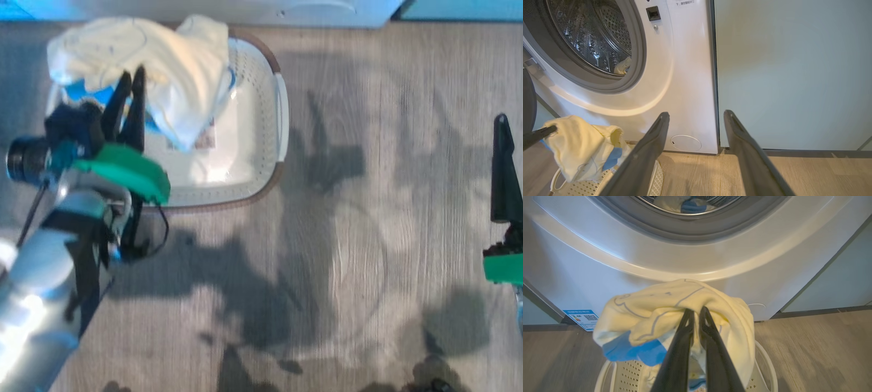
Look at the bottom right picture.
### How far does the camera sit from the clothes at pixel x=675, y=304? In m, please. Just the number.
0.096

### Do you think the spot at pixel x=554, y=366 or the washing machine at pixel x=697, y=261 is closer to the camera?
washing machine at pixel x=697, y=261

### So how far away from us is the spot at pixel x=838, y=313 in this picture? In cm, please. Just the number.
56.1

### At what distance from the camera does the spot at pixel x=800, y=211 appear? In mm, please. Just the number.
193

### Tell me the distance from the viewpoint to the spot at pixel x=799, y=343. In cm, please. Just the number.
44.8

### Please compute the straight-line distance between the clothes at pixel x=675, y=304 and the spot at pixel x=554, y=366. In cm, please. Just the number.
46.8

